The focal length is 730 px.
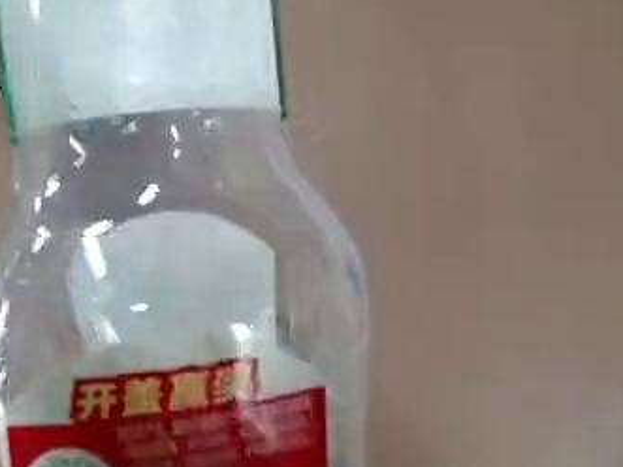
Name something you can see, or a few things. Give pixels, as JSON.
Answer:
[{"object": "small clear plastic bottle", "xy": [153, 319]}]

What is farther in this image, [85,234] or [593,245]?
[593,245]

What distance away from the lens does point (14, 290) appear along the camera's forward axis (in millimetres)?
96

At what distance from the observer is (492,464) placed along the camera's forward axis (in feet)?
1.568

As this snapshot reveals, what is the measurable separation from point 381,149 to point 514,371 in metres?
0.186

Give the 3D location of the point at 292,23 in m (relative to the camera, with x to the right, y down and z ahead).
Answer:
(-0.017, -0.177, 0.608)

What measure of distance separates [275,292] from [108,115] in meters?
0.033

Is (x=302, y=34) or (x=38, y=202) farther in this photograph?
(x=302, y=34)

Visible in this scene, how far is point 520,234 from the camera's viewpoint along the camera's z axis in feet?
1.695

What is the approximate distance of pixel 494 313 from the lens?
1.657 feet

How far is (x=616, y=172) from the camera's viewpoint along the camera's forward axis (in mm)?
515

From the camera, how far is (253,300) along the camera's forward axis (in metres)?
0.094

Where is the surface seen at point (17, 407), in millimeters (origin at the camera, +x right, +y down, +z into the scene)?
(-36, 21, 86)

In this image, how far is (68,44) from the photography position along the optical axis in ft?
0.308

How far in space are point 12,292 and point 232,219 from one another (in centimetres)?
3.1

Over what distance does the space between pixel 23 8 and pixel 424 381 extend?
1.452 ft

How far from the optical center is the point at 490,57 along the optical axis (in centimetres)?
56.1

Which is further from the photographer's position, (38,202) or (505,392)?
(505,392)
